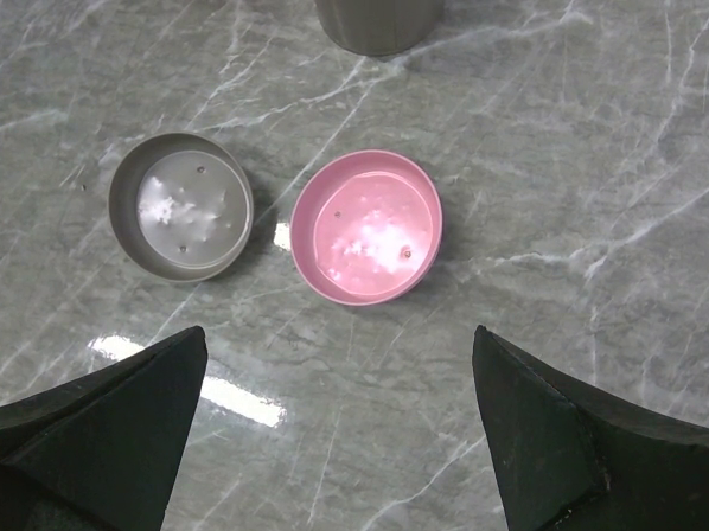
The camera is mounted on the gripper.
Prompt: The pink round lid near (365, 218): still ahead of the fingertips after they advance 8 centimeters in the direction they face?
A) Yes B) No
Response: A) Yes

Prompt: Does reaching the pink round lid near (365, 218) mean moving the hand left or right?
A) right B) left
Response: A) right

